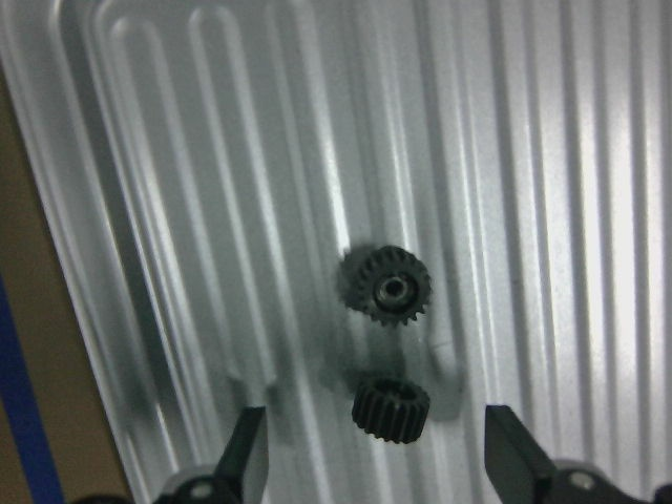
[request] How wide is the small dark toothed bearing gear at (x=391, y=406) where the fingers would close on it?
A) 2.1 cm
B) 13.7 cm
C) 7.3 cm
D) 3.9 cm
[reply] A
